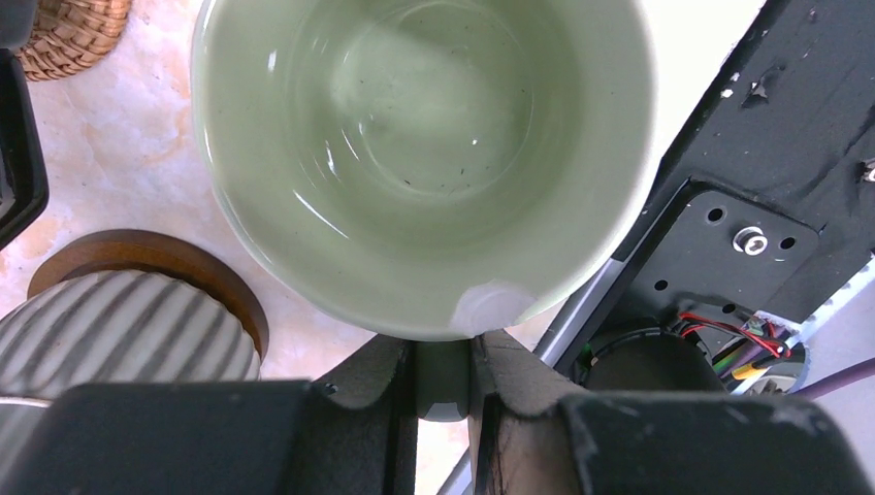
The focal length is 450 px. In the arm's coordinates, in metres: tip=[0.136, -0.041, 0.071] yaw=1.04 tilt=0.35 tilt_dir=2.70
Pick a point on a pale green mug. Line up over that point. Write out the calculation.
Pale green mug: at (423, 129)
Where the gripper would land: (444, 305)
Offset right in the image ≈ -0.009 m
Offset up in the image ≈ 0.048 m
Image right, in the arm's axes = (cos(yaw), sin(yaw)) = (cos(1.04), sin(1.04)) = (0.506, 0.862)
Image up, in the arm's axes = (-sin(yaw), cos(yaw)) = (-0.862, 0.506)
Move = offset right × image right + offset up × image up = -0.009 × (0.506, 0.862) + 0.048 × (-0.862, 0.506) = (-0.046, 0.017) m
Goal = tip + move = (0.136, -0.041) + (-0.046, 0.017) = (0.090, -0.024) m
Length of the move = √((-0.046)² + 0.017²) = 0.049 m
Lined up to begin with (within 0.02 m)? 0.049 ≥ 0.02, so no
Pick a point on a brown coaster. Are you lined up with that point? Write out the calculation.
Brown coaster: at (114, 250)
Where the gripper would land: (444, 305)
Offset right in the image ≈ -0.148 m
Offset up in the image ≈ -0.008 m, after correcting for the viewing angle (in raw pixels, the point is above the landing spot)
Image right, in the arm's axes = (cos(yaw), sin(yaw)) = (cos(1.04), sin(1.04)) = (0.506, 0.862)
Image up, in the arm's axes = (-sin(yaw), cos(yaw)) = (-0.862, 0.506)
Move = offset right × image right + offset up × image up = -0.148 × (0.506, 0.862) + (-0.008) × (-0.862, 0.506) = (-0.068, -0.132) m
Goal = tip + move = (0.136, -0.041) + (-0.068, -0.132) = (0.068, -0.173) m
Length of the move = √((-0.068)² + (-0.132)²) = 0.148 m
Lined up (within 0.02 m)? 0.148 ≥ 0.02, so no
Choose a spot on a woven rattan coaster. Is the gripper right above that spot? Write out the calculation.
Woven rattan coaster: at (77, 25)
Where the gripper would land: (444, 305)
Offset right in the image ≈ -0.131 m
Offset up in the image ≈ 0.081 m
Image right, in the arm's axes = (cos(yaw), sin(yaw)) = (cos(1.04), sin(1.04)) = (0.506, 0.862)
Image up, in the arm's axes = (-sin(yaw), cos(yaw)) = (-0.862, 0.506)
Move = offset right × image right + offset up × image up = -0.131 × (0.506, 0.862) + 0.081 × (-0.862, 0.506) = (-0.136, -0.072) m
Goal = tip + move = (0.136, -0.041) + (-0.136, -0.072) = (0.000, -0.113) m
Length of the move = √((-0.136)² + (-0.072)²) = 0.154 m
Lined up (within 0.02 m)? 0.154 ≥ 0.02, so no
